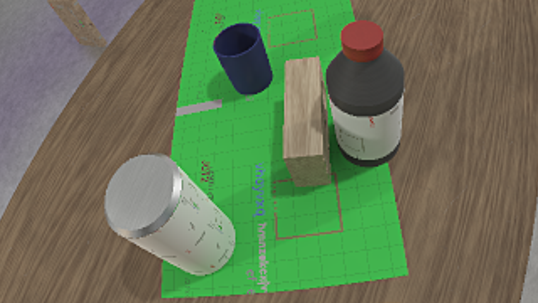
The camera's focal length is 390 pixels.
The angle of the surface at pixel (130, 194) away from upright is 90°.
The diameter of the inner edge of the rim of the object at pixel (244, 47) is 2 inches.
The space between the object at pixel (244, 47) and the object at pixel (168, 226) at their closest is 5 inches.
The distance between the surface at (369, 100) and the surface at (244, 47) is 8 inches.
